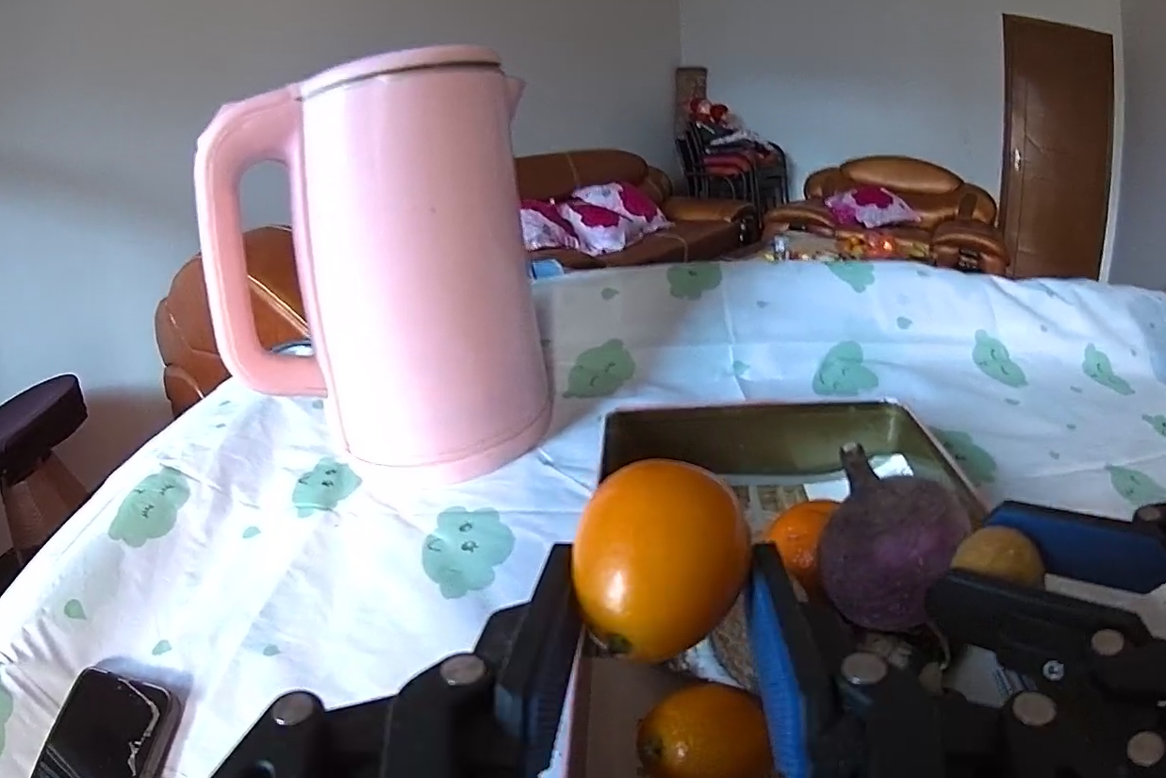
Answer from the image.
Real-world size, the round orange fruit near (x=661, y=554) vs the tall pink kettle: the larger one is the tall pink kettle.
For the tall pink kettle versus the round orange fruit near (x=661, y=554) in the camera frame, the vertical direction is up.
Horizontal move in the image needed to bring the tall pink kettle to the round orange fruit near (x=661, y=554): right.
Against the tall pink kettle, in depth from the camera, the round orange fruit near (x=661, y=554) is closer.
